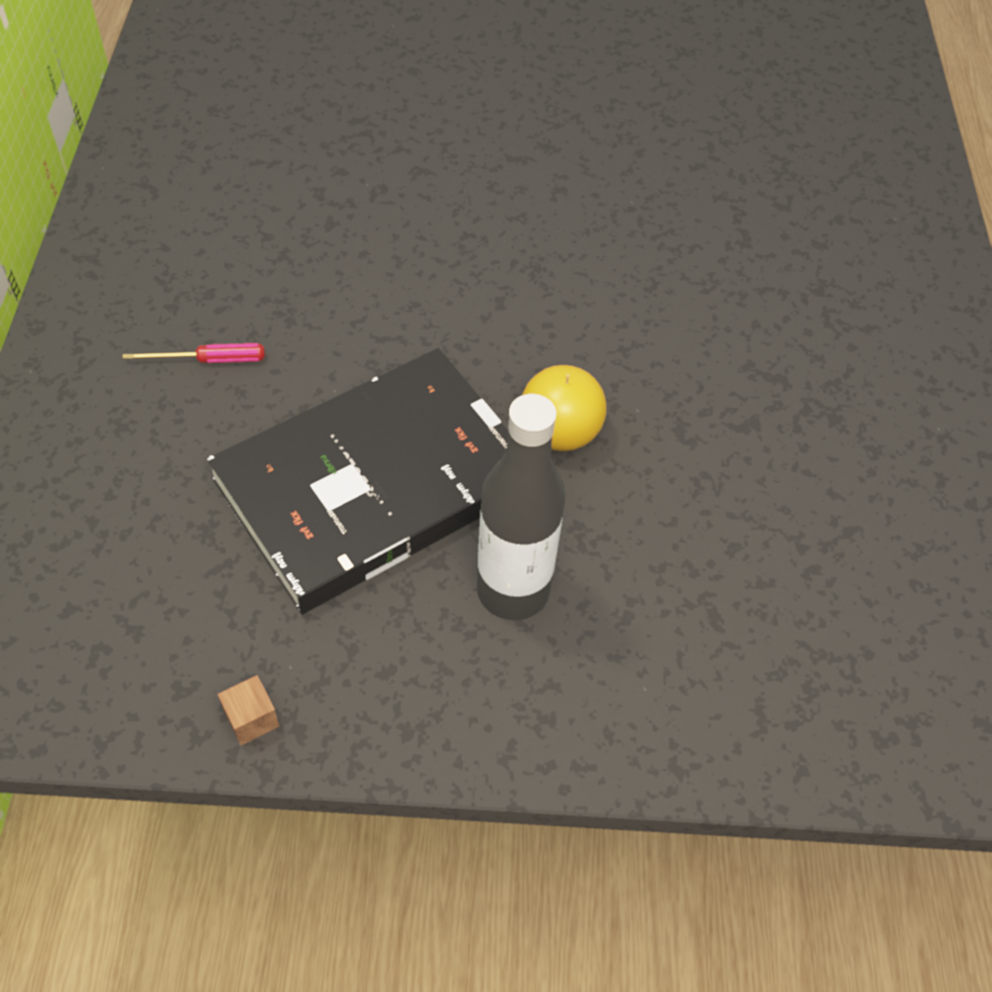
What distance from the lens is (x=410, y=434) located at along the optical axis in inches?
39.19

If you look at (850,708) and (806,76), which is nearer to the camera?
(850,708)

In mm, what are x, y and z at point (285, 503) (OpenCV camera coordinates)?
(-172, 6, 951)

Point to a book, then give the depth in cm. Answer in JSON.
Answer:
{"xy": [363, 477], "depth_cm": 96.9}

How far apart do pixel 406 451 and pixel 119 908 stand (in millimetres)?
791

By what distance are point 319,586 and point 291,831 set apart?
0.683m

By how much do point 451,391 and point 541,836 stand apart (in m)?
0.711

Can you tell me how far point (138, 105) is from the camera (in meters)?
1.264

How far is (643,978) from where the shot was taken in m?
1.400

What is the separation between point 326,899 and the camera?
1.436 metres

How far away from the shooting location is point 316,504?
37.48 inches

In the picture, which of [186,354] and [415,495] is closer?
[415,495]

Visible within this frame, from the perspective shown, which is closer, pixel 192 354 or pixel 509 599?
pixel 509 599

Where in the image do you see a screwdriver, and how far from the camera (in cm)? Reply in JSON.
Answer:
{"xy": [216, 353], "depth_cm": 105.5}

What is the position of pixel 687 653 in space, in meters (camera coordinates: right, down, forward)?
(0.152, 0.124, 0.923)

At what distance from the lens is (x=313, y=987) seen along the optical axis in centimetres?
137.9

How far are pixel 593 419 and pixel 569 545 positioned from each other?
10.9cm

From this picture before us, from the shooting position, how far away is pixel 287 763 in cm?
85.9

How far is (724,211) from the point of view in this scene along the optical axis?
3.969 ft
